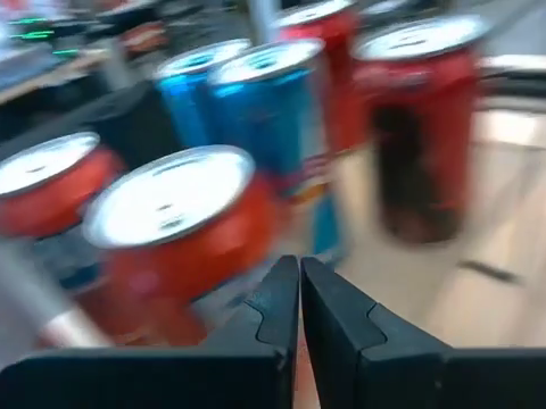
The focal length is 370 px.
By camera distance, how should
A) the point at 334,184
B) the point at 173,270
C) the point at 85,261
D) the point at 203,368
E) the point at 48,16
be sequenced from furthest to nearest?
the point at 48,16, the point at 334,184, the point at 85,261, the point at 173,270, the point at 203,368

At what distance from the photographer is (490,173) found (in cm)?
28.0

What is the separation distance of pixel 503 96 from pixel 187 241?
0.708 metres

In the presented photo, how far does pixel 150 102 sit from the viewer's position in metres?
2.290

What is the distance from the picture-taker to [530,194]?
1.483 ft

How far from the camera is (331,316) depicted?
0.071m

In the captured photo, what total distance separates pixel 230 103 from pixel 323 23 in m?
0.149

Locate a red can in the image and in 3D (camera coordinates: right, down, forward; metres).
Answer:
[176,245], at (-0.032, 0.014, 0.122)

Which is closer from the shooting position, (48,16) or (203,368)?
(203,368)

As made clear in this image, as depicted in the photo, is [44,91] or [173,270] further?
[44,91]

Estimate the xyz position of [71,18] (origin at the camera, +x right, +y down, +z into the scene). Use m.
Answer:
(-1.456, -1.340, 2.608)

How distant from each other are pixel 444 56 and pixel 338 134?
0.528 ft

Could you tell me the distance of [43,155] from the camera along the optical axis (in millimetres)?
190

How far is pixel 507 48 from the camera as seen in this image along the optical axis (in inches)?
107.48

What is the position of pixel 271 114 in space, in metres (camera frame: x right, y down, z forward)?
(-0.001, -0.042, 0.171)

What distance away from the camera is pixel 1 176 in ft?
0.589

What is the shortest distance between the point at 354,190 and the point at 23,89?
252.0 centimetres

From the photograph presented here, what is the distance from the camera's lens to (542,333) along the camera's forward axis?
1.049ft
